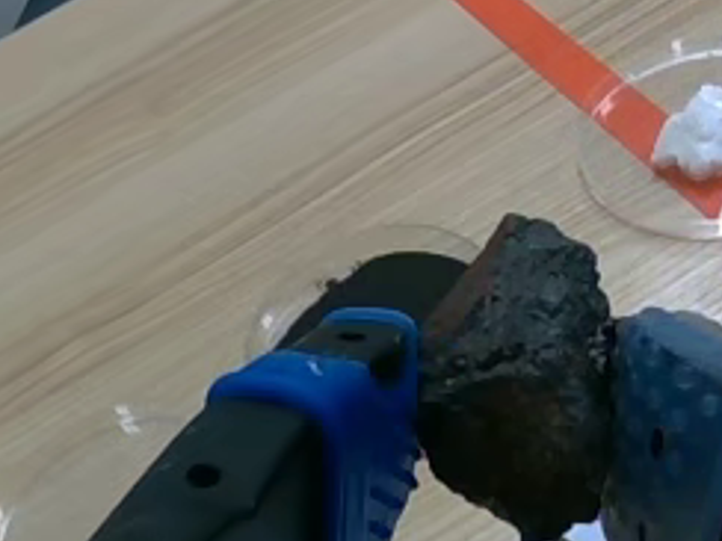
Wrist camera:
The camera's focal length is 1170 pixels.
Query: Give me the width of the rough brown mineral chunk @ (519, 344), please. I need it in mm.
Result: 21 mm
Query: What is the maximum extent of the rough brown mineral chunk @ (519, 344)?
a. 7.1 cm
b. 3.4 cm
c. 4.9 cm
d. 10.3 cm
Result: b
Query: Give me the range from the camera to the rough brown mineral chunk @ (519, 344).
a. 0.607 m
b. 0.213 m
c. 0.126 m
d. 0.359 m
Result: c
